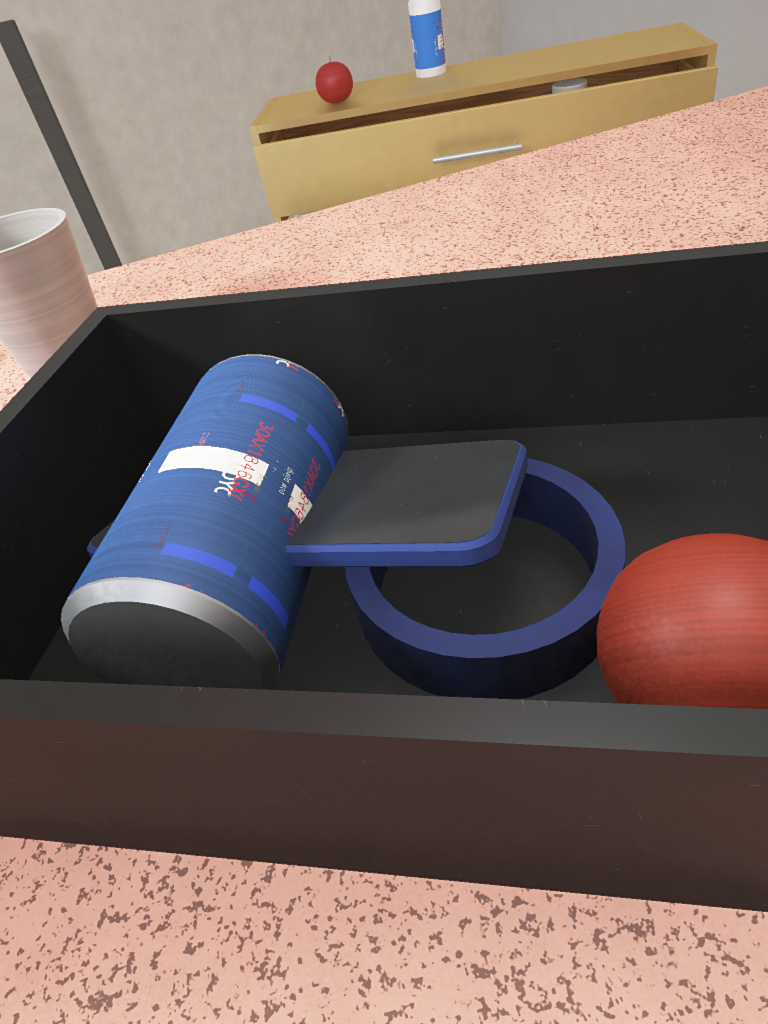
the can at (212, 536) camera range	19 cm
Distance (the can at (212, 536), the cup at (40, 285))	25 cm
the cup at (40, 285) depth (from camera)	36 cm
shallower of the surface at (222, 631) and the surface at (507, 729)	the surface at (507, 729)
